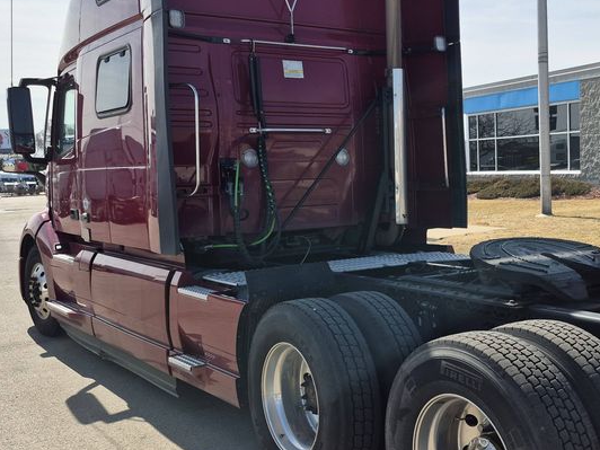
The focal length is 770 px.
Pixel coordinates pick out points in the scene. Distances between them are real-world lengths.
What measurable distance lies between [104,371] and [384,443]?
3769 millimetres

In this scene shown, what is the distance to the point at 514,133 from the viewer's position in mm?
25284

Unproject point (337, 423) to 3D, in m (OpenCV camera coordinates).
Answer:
(0.17, 0.89, 3.51)

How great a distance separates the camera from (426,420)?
10.2 ft

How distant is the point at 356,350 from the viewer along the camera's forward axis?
3599 mm

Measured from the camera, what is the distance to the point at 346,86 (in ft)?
18.6

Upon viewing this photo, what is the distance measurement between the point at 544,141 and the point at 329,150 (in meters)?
12.1

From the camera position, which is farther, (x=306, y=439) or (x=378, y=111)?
(x=378, y=111)

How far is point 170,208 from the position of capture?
4.92 m

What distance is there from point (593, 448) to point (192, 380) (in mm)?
2831

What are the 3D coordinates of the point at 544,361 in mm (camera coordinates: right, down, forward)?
(877, 492, 2712)

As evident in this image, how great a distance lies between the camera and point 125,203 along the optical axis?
18.8 feet

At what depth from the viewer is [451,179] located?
5.71 meters

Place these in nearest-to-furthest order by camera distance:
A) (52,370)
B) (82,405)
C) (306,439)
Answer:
1. (306,439)
2. (82,405)
3. (52,370)

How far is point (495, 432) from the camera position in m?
2.78

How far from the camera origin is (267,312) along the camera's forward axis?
4.11 meters

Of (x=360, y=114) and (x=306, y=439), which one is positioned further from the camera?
(x=360, y=114)

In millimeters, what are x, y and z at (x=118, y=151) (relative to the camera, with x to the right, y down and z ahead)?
(-1290, -532, 5771)

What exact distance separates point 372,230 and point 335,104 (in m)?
0.98

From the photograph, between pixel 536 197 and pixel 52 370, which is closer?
pixel 52 370

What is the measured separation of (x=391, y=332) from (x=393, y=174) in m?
2.24

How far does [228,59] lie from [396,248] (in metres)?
1.89

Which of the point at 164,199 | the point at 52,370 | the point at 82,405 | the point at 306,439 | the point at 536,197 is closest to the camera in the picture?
the point at 306,439
